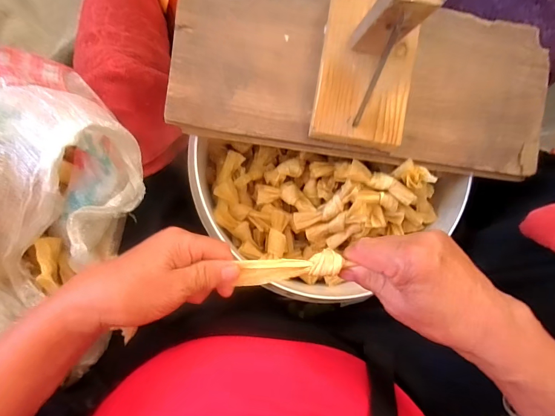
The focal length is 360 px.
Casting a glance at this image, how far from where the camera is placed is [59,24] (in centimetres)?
65.1

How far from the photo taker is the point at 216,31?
366 millimetres

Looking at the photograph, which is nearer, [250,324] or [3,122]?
[3,122]

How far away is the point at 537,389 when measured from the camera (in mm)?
235

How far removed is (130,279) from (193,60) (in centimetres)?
22.9

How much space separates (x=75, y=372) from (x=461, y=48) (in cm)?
50.7

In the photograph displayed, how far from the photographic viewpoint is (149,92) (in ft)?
1.386

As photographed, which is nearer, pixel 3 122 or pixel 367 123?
pixel 3 122

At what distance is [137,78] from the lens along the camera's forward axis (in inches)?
16.34

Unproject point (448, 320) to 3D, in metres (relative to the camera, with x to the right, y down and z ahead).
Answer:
(0.117, 0.078, 0.243)

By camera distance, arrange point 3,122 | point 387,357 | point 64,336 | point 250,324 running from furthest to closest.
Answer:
point 250,324 → point 387,357 → point 3,122 → point 64,336

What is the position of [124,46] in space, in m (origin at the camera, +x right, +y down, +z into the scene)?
(-0.181, -0.190, 0.438)

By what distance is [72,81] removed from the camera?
33.0 cm

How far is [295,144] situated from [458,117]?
0.563 ft

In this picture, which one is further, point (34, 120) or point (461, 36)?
point (461, 36)

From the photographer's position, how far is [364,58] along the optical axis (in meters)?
0.357

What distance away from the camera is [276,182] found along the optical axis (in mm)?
422

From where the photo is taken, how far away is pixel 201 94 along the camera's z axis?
35.9 cm

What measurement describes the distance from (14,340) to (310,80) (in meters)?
0.330

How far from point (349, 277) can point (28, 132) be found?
10.82 inches

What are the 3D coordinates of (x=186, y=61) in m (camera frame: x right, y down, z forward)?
(-0.089, -0.142, 0.362)

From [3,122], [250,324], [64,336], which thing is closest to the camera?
[64,336]

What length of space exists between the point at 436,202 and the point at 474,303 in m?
0.227
